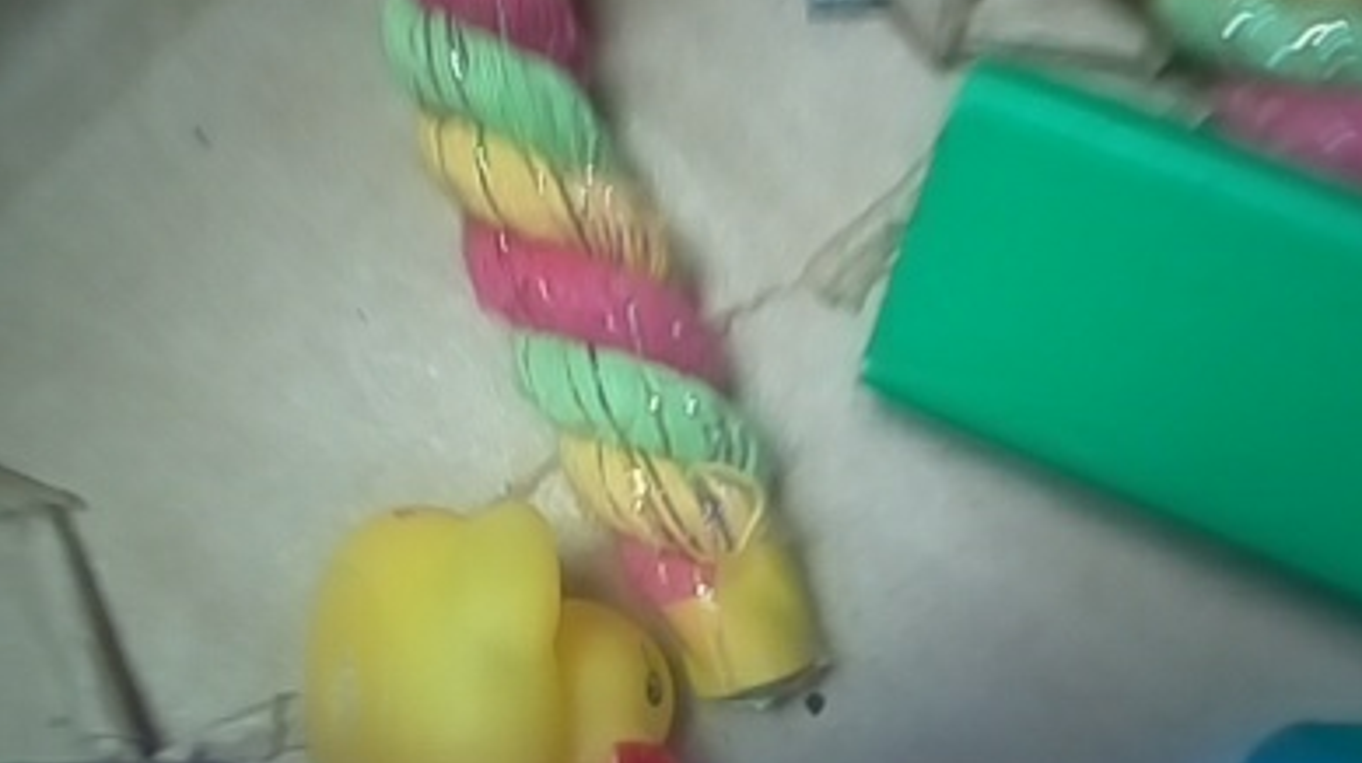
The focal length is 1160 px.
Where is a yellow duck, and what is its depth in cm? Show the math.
Pixel: (481, 701)
Edge pixels: (308, 747), (633, 625)
Size in the image = sqrt((633 - 308)^2 + (747 - 625)^2) = 347 px
True size ≈ 2.9 cm
Distance from the camera = focal length * true size / size in the image = 1160 * 2.9 / 347 = 9.7 cm
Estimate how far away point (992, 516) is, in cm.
11.0
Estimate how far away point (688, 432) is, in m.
0.10
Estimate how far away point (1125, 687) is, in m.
0.11
